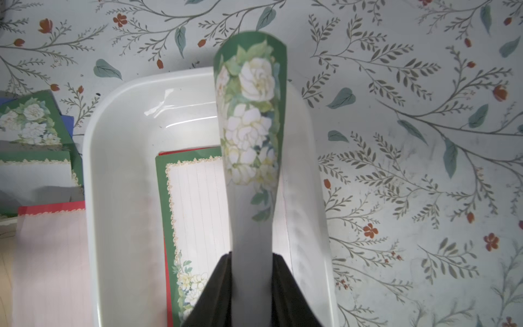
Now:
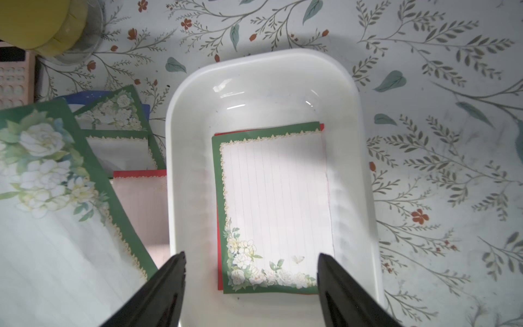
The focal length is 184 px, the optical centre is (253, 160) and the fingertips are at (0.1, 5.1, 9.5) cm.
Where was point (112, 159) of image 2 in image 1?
[16, 188]
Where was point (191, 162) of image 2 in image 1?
[128, 190]
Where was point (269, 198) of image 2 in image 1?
[224, 224]
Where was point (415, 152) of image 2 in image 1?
[365, 168]
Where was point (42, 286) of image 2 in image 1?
out of view
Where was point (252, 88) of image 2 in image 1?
[201, 102]
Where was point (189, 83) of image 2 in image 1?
[115, 98]
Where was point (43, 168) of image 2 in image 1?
out of view
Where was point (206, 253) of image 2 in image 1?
[153, 294]
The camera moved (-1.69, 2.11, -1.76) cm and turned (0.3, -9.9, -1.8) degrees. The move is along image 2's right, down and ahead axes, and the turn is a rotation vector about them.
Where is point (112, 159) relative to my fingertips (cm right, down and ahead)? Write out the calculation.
Same point in image 1: (16, 188)
Lens distortion: small
With the camera's turn undone = (16, 188) rotated by (-0.3, 9.9, 1.8) degrees = (85, 178)
Disparity in x = 85 − 112 = -27 px
Pixels from centre = 85 − 253 = -168 px
Depth = (focal length × move right − pixels from centre × move ahead) / disparity = (184 × (-1.69) − (-168) × (-1.76)) / (-27) = (-310.96 − 295.68) / (-27) = -606.64 / (-27) = 22.5 cm
Right of the camera = (x − centre x) × depth / focal length = (112 − 253) × 22.5 / 184 = -17.2 cm
Down from the camera = (y − centre y) × depth / focal length = (159 − 160) × 22.5 / 184 = -0.1 cm
Offset = (right, down, depth) − fingertips = (-17.2, -0.1, 22.5) − (0.1, 5.1, 9.5) = (-17.3, -5.2, 13.0) cm
Between the fingers? no
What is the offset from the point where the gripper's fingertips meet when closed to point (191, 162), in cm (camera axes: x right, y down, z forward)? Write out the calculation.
Same point in image 1: (128, 190)
Lens distortion: small
With the camera's turn undone = (128, 190) rotated by (-0.3, 9.9, 1.8) degrees = (169, 185)
Disparity in y = 185 − 162 = 23 px
Pixels from centre = 185 − 160 = 25 px
Depth = (focal length × move down − pixels from centre × move ahead) / disparity = (184 × 2.11 − 25 × (-1.76)) / 23 = (388.24 − (-44)) / 23 = 432.24 / 23 = 18.8 cm
Right of the camera = (x − centre x) × depth / focal length = (191 − 253) × 18.8 / 184 = -6.3 cm
Down from the camera = (y − centre y) × depth / focal length = (162 − 160) × 18.8 / 184 = 0.2 cm
Offset = (right, down, depth) − fingertips = (-6.3, 0.2, 18.8) − (0.1, 5.1, 9.5) = (-6.4, -4.9, 9.3) cm
Between the fingers? no
